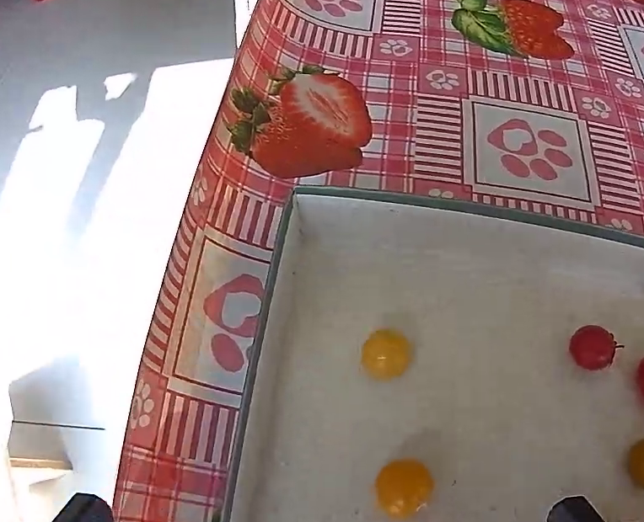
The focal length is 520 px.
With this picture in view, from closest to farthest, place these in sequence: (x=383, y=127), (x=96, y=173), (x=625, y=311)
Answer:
1. (x=625, y=311)
2. (x=383, y=127)
3. (x=96, y=173)

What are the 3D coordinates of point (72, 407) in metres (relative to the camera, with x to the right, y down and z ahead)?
(-0.424, 0.233, 0.782)

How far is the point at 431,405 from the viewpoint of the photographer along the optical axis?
20.0cm

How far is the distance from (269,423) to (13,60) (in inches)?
62.58

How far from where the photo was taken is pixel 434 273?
22.9 cm

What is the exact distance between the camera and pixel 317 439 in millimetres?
196

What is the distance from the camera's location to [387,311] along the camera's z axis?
0.725ft

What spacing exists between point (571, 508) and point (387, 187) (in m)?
0.191

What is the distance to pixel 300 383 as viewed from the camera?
0.207 metres

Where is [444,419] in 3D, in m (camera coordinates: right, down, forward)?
(0.049, 0.063, 0.197)

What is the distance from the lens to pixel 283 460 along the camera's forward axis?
0.192 m

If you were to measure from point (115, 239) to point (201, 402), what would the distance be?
81.9 centimetres

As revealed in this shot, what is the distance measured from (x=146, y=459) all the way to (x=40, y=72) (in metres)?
1.424

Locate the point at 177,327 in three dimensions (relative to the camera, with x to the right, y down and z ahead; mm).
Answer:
(-57, 25, 199)

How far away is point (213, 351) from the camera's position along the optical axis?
0.208 m

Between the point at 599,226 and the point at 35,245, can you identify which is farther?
the point at 35,245

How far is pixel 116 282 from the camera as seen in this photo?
2.919 ft

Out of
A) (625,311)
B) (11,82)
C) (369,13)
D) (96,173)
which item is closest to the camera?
(625,311)

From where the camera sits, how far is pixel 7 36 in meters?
1.380

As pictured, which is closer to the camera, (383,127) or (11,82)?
(383,127)

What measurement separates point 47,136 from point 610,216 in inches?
47.48

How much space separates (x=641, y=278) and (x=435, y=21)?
0.216 meters
